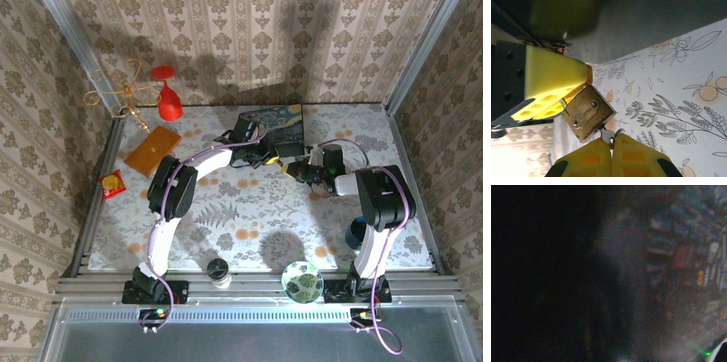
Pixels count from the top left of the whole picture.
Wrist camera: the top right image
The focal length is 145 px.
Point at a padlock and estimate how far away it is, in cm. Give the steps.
Location: (587, 114)
Edge pixels: (570, 127), (603, 98)
Size in pixels = sqrt((603 - 570)^2 + (127 - 98)^2) = 44 px
Physical size: about 2.9 cm
Distance = focal length * physical size / size in pixels = 145 * 2.9 / 44 = 9.6 cm
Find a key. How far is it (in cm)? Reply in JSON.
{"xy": [607, 135], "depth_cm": 8.8}
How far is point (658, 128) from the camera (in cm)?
13.2
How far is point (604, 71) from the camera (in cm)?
23.8
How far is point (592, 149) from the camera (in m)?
0.073
